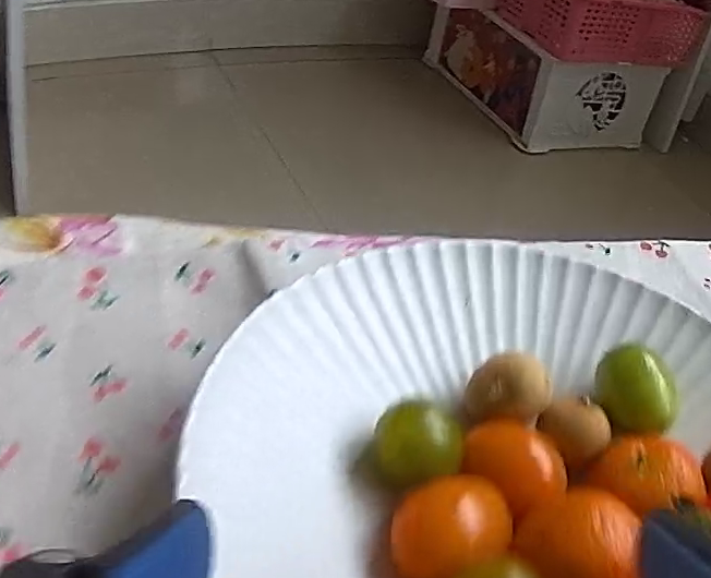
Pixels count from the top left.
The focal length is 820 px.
Input: Range to the white fluted paper plate at (342, 327)?
(A) 158 mm (B) 259 mm
Output: B
Input: Is the camera closer to point (393, 205) than to point (77, 264)?
(A) No (B) Yes
Output: A
Input: Is point (69, 94) nearer than 500 mm to the camera or not?
(A) Yes (B) No
Output: B
Input: distance camera point (293, 22)
(A) 1278 mm (B) 5377 mm (C) 623 mm (D) 2621 mm
Output: A
Input: What distance is there between the white fluted paper plate at (342, 327) and point (69, 94)?
(A) 2467 mm (B) 1536 mm (C) 956 mm
Output: C
